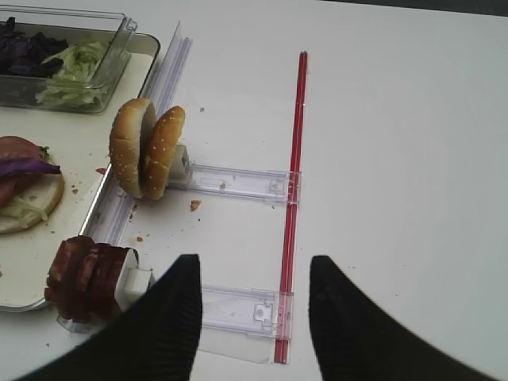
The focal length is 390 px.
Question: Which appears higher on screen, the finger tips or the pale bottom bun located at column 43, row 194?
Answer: In the image, the pale bottom bun located at column 43, row 194 appears higher than the finger tips.

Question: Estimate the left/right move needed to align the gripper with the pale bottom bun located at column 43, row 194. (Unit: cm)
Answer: Approximately 20.0 centimeters left.

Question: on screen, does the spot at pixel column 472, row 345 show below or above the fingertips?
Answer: The spot at pixel column 472, row 345 appears below the fingertips in the camera image.

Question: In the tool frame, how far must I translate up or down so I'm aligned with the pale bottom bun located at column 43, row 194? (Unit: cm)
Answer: It's 7.7 centimeters down.

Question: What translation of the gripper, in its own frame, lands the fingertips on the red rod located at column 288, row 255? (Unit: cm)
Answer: Move 3.2 centimeters right, 12.6 centimeters down and 21.0 centimeters forward.

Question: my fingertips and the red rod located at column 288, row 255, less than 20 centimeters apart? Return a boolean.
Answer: false

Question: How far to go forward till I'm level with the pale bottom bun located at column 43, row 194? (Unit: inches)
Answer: Looks like 9.5 inches.

